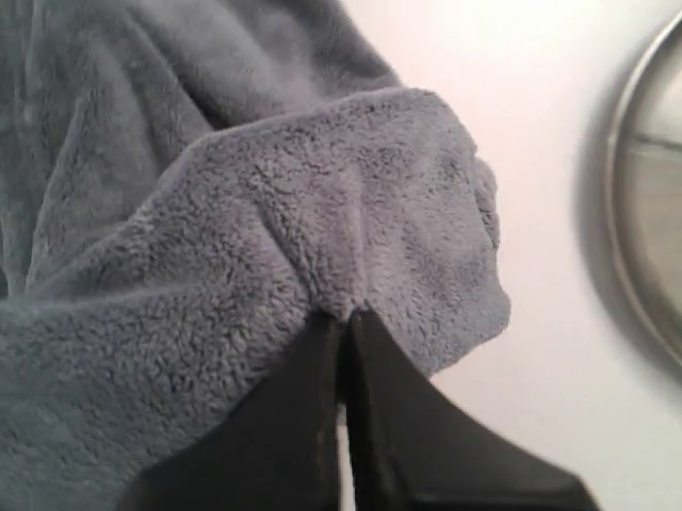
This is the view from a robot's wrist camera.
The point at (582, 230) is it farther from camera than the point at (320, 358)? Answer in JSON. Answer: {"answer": true}
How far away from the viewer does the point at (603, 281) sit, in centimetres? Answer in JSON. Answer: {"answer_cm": 29.7}
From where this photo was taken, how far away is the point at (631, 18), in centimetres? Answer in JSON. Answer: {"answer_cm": 30.8}
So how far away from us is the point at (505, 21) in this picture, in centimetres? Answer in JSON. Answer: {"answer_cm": 30.5}
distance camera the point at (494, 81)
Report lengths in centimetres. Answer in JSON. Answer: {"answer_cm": 30.2}
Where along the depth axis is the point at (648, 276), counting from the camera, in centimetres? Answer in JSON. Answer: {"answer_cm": 29.7}
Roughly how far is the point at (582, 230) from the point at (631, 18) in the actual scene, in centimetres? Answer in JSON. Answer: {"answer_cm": 12.8}
